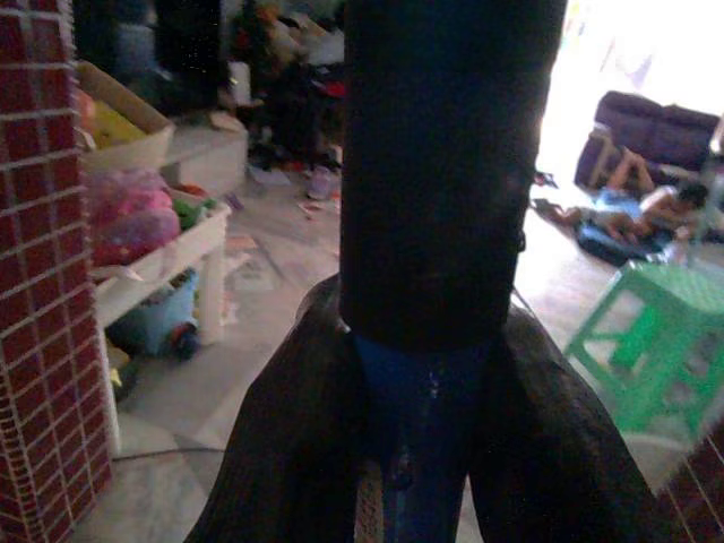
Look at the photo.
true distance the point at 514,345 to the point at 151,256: 942 mm
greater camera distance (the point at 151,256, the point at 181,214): The point at 181,214
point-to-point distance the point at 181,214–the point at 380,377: 1107 mm
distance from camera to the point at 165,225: 931 mm
